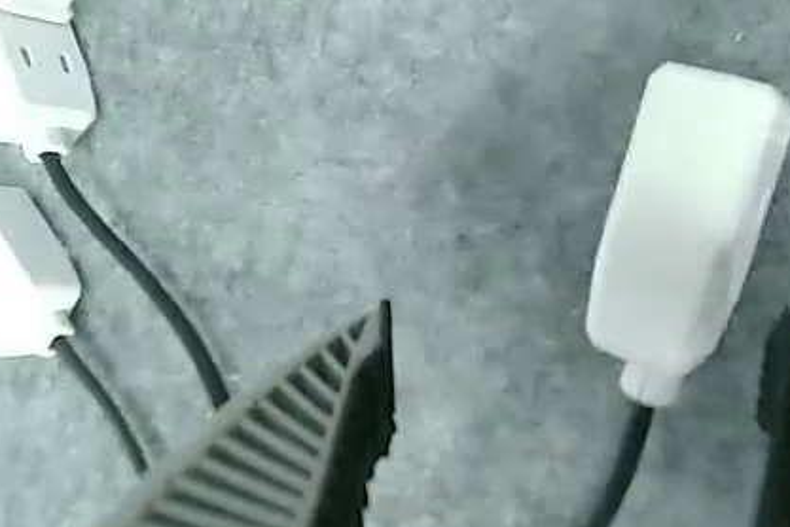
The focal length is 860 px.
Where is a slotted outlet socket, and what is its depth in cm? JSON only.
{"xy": [21, 67], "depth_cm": 20.4}
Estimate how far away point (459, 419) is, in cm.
16.8
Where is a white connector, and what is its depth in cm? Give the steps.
Pixel: (690, 199)
Endpoints: (628, 395), (730, 73)
Apparent size = √((730 - 628)² + (395 - 73)²) = 338 px
Real size ≈ 5.3 cm
Distance from the camera = focal length × real size / apparent size = 860 × 5.3 / 338 = 13.5 cm
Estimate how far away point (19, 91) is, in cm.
20.1
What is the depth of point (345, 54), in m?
0.18
